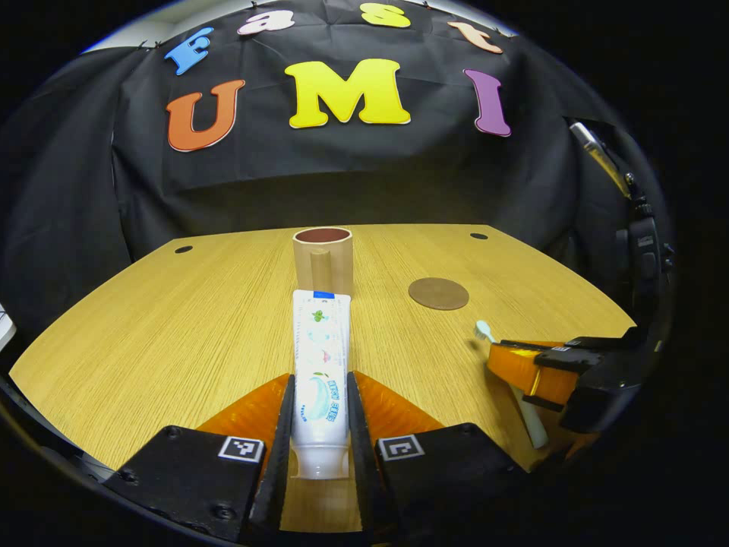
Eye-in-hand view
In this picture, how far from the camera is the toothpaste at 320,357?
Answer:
Measured from the camera, the toothpaste at 320,357 is 13.0 cm away.
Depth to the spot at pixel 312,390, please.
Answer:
The z-distance from the camera to the spot at pixel 312,390 is 11.6 cm.
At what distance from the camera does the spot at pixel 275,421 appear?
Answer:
The depth of the spot at pixel 275,421 is 8.6 cm.
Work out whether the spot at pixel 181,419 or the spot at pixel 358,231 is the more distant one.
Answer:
Between the spot at pixel 358,231 and the spot at pixel 181,419, the one that lies farther from the camera is the spot at pixel 358,231.
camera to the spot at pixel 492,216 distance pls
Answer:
Looking through the camera, the spot at pixel 492,216 is about 72.2 cm away.
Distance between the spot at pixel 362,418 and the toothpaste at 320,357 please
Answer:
The distance separating the spot at pixel 362,418 and the toothpaste at 320,357 is roughly 4.9 cm.
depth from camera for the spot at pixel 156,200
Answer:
Measured from the camera, the spot at pixel 156,200 is 51.8 cm away.
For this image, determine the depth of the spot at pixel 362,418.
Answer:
From where the picture was taken, the spot at pixel 362,418 is about 9.4 cm away.
